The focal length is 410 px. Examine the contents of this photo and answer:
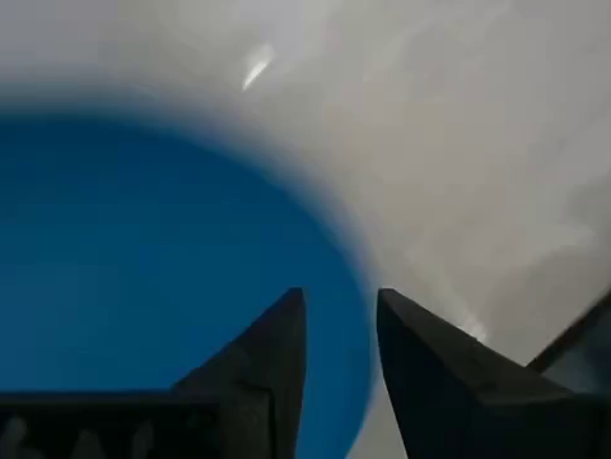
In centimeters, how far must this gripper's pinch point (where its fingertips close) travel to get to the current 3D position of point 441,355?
4.3

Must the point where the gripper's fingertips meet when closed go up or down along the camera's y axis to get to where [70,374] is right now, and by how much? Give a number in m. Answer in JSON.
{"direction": "down", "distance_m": 0.054}

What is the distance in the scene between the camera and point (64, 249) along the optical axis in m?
0.19

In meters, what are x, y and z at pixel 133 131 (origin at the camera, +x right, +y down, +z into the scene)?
(-0.081, -0.046, 0.193)

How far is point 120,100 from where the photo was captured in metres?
0.19

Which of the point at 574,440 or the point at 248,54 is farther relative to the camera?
the point at 248,54

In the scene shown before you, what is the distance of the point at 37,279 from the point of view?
0.19 m

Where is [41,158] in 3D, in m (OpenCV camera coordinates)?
(-0.114, -0.031, 0.177)

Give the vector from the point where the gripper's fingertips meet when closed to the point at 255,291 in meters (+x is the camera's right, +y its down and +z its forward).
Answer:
(-0.039, 0.015, 0.129)

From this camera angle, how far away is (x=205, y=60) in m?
0.20

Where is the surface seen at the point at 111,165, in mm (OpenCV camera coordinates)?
(-90, -30, 190)

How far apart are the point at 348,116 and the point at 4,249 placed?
186 mm

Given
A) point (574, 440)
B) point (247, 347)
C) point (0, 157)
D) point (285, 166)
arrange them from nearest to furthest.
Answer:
point (574, 440) → point (247, 347) → point (0, 157) → point (285, 166)

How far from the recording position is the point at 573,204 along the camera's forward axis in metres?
0.31

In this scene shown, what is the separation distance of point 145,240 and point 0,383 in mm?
97

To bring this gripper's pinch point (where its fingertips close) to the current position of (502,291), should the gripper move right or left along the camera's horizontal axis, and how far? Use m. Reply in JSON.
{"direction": "right", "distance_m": 0.134}

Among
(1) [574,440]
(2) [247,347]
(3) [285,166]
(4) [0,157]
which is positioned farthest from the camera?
(3) [285,166]

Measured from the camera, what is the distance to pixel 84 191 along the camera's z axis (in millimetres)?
188

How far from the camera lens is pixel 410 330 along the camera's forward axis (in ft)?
0.26

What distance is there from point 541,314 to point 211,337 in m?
0.25

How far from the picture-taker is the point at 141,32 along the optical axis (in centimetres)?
18.7

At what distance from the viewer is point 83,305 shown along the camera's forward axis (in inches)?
8.04

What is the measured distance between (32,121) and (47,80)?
19mm

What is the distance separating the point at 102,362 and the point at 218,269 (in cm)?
7.7

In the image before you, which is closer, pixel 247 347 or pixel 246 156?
pixel 247 347

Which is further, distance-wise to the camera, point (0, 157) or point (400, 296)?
point (0, 157)
